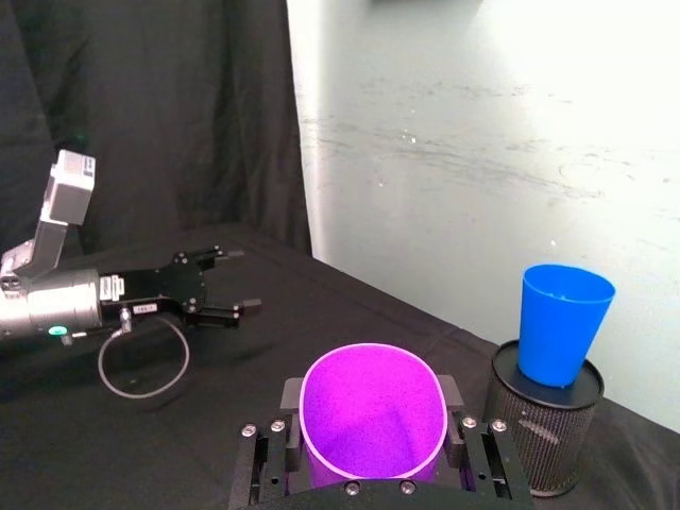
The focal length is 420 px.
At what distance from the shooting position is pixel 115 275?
0.414 metres

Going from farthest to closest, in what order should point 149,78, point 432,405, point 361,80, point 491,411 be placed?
point 361,80, point 149,78, point 491,411, point 432,405

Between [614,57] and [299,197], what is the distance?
0.715m

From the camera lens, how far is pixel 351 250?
44.89 inches

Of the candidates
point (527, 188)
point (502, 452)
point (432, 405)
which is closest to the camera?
point (502, 452)

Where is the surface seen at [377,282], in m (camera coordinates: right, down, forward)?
(0.101, 0.069, 1.099)

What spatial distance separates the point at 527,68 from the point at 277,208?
651 mm

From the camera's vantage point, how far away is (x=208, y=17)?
0.832 metres

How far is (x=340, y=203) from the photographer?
1.112 meters

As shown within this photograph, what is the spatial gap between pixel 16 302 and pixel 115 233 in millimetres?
540

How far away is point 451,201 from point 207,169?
0.533 meters

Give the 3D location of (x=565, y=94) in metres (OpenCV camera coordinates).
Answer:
(0.355, -0.254, 0.650)

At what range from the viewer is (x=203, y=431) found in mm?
403

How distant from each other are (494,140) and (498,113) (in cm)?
4.8

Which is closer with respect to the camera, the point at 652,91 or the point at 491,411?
the point at 491,411

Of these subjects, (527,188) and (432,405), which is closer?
(432,405)

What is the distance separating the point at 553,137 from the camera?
2.239ft

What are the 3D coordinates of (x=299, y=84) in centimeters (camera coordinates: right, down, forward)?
(-9.9, -42.5, 103.3)

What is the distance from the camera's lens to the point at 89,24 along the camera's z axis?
2.375 ft

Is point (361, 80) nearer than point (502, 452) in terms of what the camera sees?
No

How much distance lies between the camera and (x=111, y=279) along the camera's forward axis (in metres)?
0.409

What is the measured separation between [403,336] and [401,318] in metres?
0.044

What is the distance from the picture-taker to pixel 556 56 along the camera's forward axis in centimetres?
64.5
